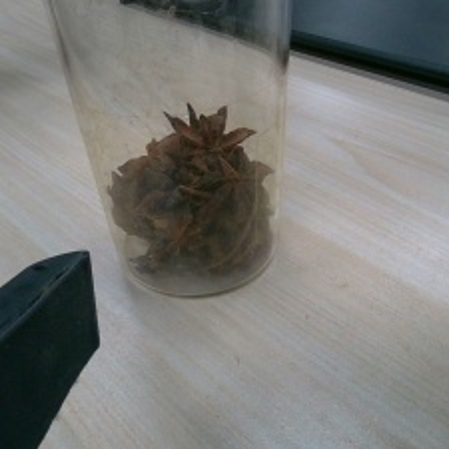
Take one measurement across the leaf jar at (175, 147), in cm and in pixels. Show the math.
True size ≈ 6.0 cm
Endpoints: (86, 147), (282, 147)
Apparent size = 282 - 86 = 196 px
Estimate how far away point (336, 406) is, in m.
0.130
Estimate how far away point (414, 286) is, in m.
0.163
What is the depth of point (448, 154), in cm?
22.8
